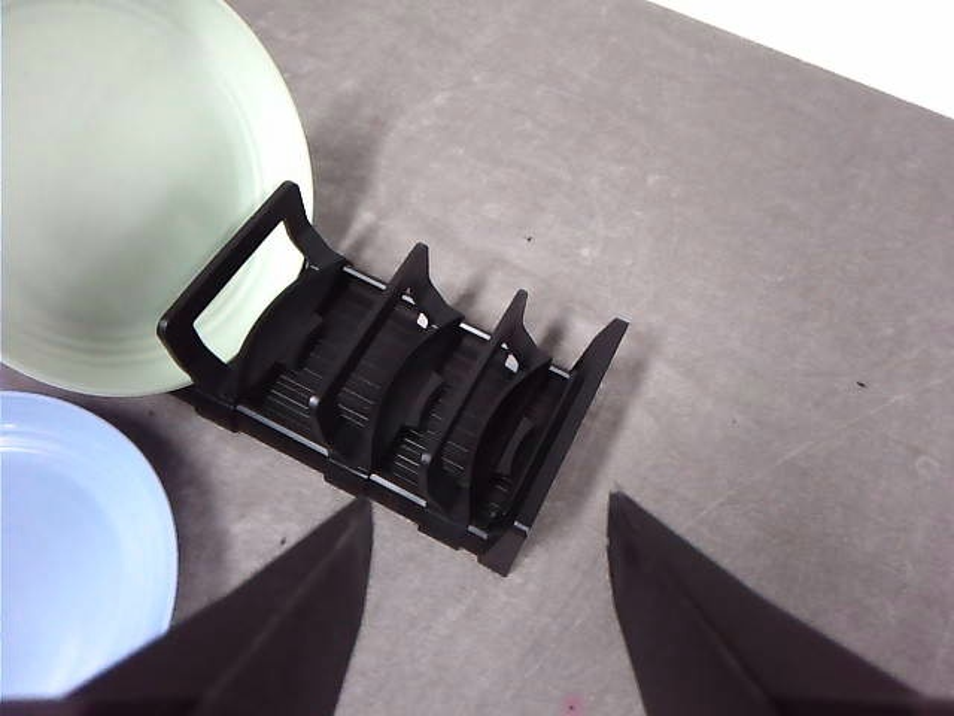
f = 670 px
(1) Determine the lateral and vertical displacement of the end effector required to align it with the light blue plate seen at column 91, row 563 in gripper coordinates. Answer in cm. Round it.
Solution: Left: 18 centimetres, then down: 13 centimetres.
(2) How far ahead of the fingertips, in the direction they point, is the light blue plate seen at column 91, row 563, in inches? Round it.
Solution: Approximately 6 inches.
